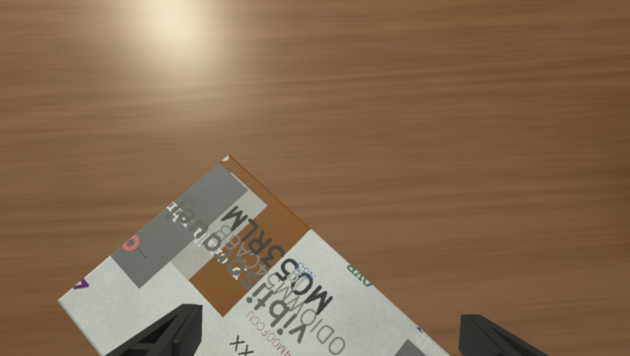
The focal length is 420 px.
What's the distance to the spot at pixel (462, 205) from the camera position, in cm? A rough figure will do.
18 cm from the camera.
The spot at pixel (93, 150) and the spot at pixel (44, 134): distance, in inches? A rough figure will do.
Just about 1 in.
